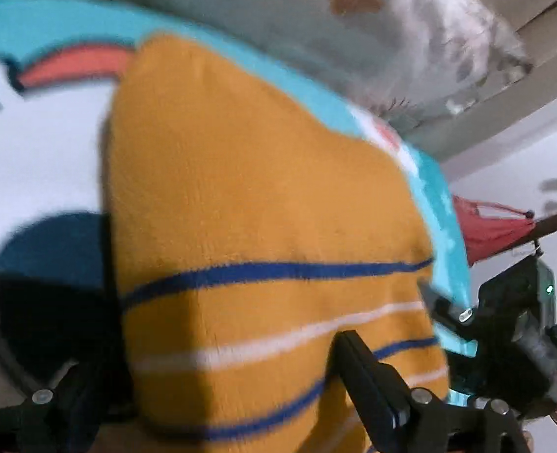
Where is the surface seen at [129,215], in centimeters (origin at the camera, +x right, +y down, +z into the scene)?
(-5.1, -0.4, 9.6)

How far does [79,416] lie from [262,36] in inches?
11.44

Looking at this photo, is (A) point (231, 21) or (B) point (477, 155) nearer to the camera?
(A) point (231, 21)

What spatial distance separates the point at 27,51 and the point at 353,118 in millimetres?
321

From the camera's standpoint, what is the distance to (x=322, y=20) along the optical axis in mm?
221

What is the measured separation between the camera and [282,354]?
89 millimetres

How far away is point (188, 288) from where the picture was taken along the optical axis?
0.08 metres

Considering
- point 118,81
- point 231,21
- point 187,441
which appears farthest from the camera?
point 231,21

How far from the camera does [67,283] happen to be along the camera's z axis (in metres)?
0.10

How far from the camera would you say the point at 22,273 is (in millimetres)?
85

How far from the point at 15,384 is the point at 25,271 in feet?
0.15

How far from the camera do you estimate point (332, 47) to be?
0.26 meters

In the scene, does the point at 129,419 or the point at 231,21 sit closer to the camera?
the point at 129,419

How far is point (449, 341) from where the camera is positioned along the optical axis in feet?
1.05

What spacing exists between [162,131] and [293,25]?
19.4cm

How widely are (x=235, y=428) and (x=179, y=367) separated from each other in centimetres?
2.5

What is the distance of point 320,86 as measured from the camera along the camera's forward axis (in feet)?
1.02

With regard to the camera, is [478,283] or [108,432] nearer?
[108,432]

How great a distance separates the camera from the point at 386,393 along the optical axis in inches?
2.96

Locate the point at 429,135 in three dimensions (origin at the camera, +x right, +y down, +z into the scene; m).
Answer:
(0.274, -0.165, 0.480)

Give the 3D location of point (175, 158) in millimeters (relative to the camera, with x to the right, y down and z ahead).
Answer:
(-36, -25, 102)

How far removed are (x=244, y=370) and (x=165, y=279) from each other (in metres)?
0.04

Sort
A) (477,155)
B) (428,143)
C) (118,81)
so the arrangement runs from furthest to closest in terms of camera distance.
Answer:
1. (477,155)
2. (428,143)
3. (118,81)
